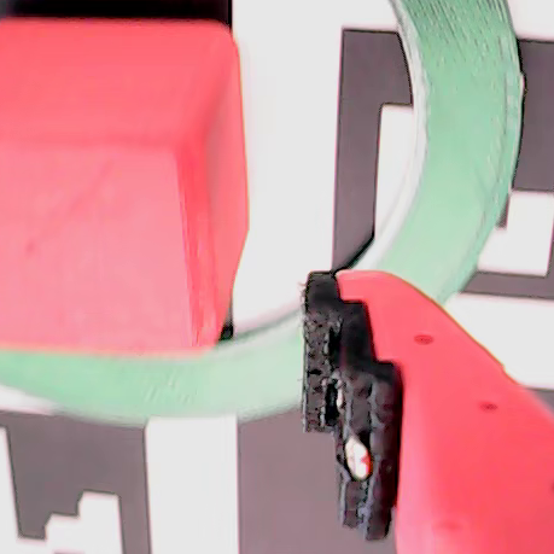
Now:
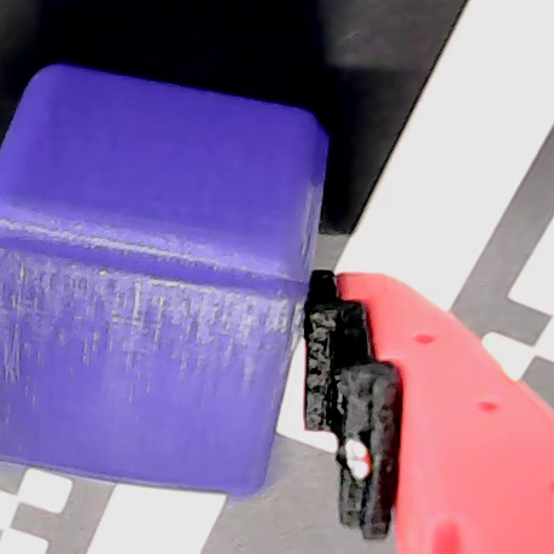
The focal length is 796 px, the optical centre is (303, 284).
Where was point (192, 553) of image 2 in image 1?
out of view
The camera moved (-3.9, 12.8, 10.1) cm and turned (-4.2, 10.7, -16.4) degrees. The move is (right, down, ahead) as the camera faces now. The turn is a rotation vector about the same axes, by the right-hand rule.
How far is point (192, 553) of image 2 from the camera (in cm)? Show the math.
In image 1: out of view, so can't triangulate
Depth ≈ 8.5 cm
